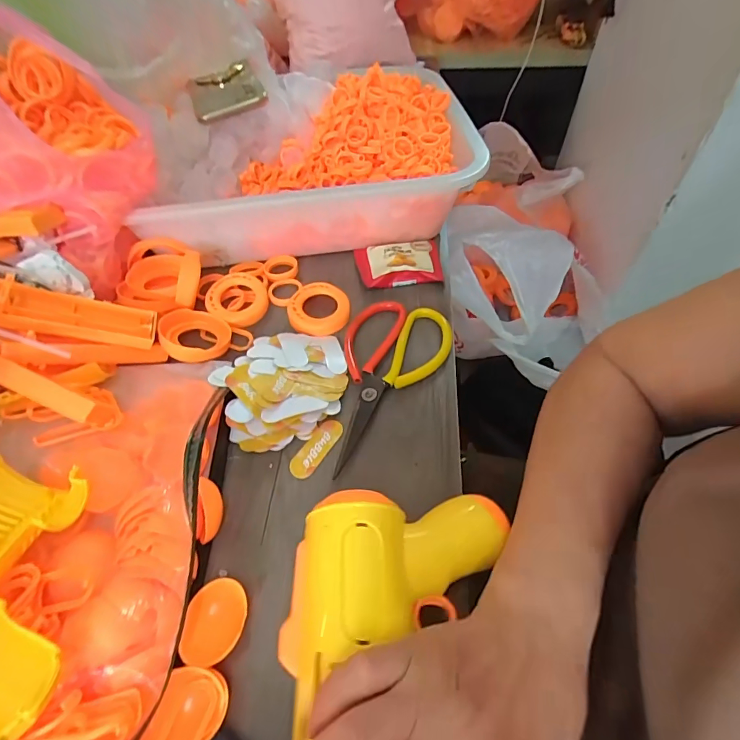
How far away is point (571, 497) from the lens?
24.3 cm

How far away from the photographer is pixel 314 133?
0.48 metres

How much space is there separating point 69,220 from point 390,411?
0.30 m

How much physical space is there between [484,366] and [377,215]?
348 mm

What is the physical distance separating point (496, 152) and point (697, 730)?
0.87 meters

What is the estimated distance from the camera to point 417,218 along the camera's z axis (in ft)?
1.38

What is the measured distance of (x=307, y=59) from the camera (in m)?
0.69

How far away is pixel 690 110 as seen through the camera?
84.7 cm

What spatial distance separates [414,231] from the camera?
0.44m

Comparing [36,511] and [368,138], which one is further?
[368,138]

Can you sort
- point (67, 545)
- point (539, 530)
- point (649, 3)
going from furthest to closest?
point (649, 3)
point (67, 545)
point (539, 530)

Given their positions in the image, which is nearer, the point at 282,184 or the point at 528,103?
the point at 282,184

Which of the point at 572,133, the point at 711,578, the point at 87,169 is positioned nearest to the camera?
the point at 711,578

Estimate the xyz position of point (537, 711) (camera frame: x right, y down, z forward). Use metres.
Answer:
(0.067, 0.137, 0.169)

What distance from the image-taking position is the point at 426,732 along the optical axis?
0.16m

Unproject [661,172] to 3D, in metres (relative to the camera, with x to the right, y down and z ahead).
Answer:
(0.637, -0.432, 0.921)

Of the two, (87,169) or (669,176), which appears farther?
(669,176)

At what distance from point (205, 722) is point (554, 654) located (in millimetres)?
175

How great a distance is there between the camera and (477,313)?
0.56m

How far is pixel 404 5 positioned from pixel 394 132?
0.61m

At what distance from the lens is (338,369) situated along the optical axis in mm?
354

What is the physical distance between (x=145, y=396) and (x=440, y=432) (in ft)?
0.77

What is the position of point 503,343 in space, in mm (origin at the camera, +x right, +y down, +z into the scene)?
(176, -34, 551)
